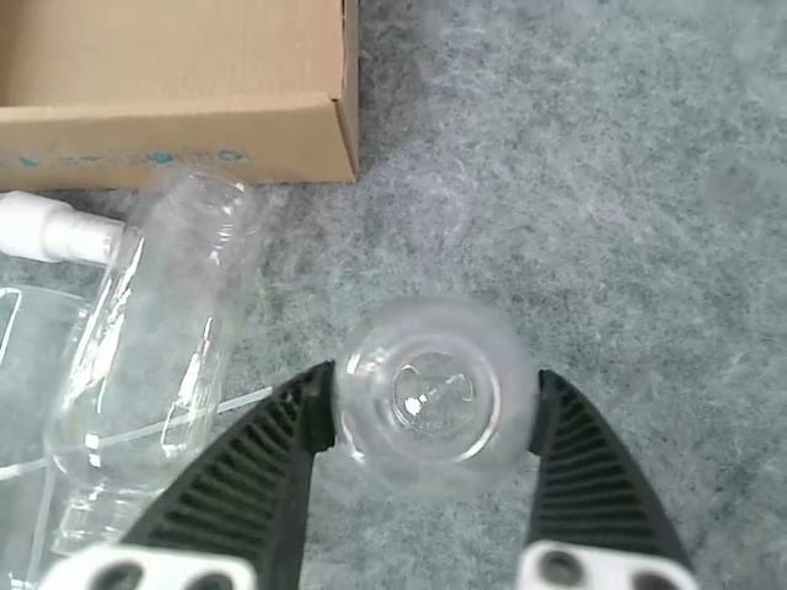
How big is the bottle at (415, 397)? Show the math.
Actual span ≈ 4.5 cm
Edges: (335, 397), (536, 397)
Apparent span = 536 − 335 = 201 px
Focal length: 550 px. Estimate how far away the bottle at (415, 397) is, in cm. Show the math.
Depth = focal length × actual span ÷ apparent span = 550 × 4.5 ÷ 201 = 12.3 cm
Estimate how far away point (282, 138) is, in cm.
17.9
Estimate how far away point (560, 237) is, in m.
0.20
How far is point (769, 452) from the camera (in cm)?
17.9
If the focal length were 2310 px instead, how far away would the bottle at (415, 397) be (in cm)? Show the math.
Depth = focal length × actual span ÷ apparent span = 2310 × 4.5 ÷ 201 = 51.7 cm
